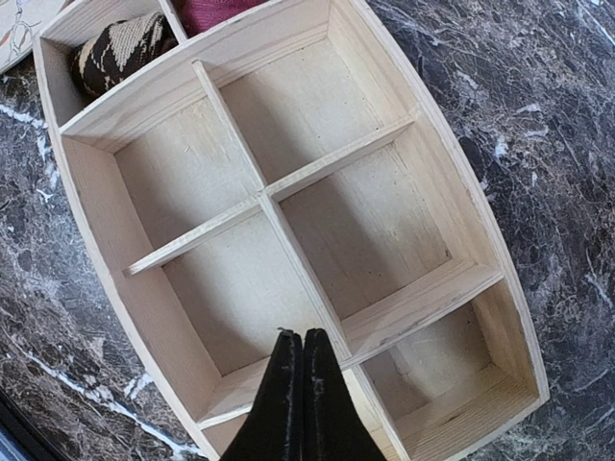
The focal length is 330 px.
Q: Estimate depth: pixel [420, 333].
A: Roughly 17.2 cm from the viewpoint.
Q: Can you tell if pixel [266, 83] is more than 30 cm away from the camera? (yes/no)
A: No.
Q: How far is pixel [293, 256] from where the picture was taken?
A: It's roughly 12.2 cm from the lens.
Q: Order pixel [164, 94] and pixel [310, 65] by distance to the camera: which is closest?
A: The nearer one is pixel [164, 94].
Q: What's the distance between pixel [310, 65] and pixel [164, 94]?
A: approx 8.3 cm
Q: Distance of pixel [192, 315] relative to pixel [420, 333]?
A: Approximately 12.9 cm.
Q: is pixel [192, 315] closer than 10 cm to the camera
(yes/no)
A: No.
Q: How far from the camera would you say pixel [367, 77] is?
A: Estimated at 15.5 cm.
